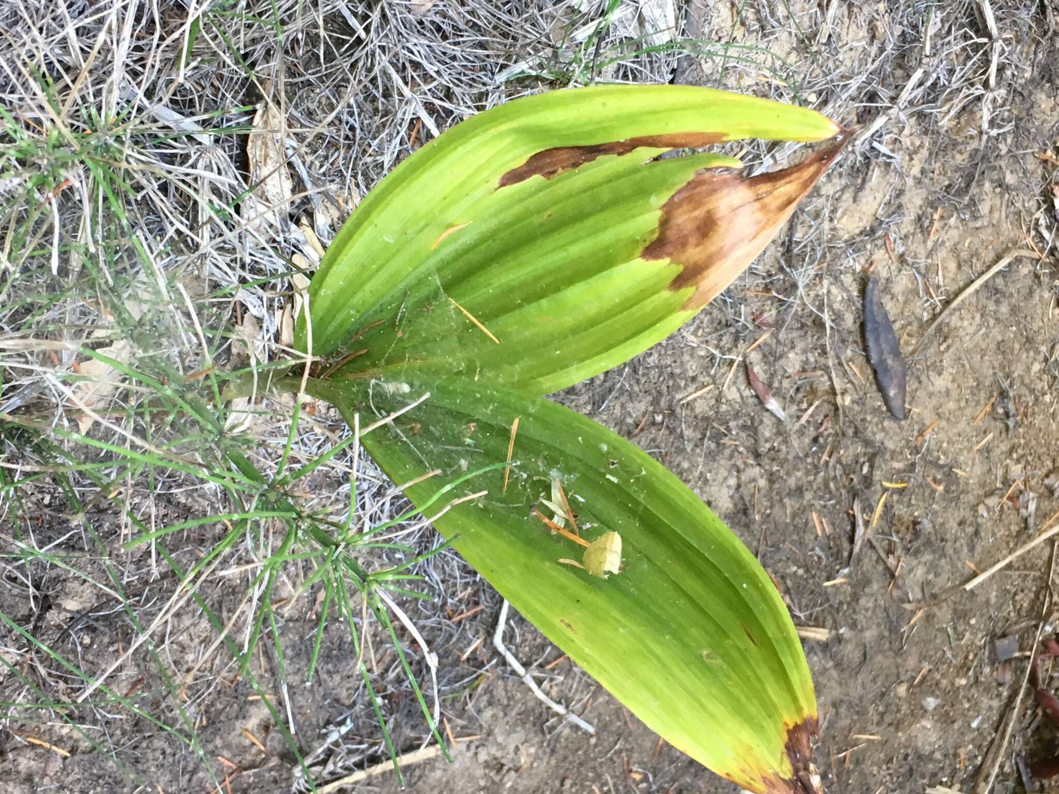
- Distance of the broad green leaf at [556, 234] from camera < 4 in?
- No.
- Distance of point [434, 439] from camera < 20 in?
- Yes.
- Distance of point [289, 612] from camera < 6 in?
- No.
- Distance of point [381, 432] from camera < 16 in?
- Yes.
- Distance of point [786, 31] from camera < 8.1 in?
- No.
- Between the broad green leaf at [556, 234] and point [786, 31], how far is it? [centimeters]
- Roughly 19.3 cm.
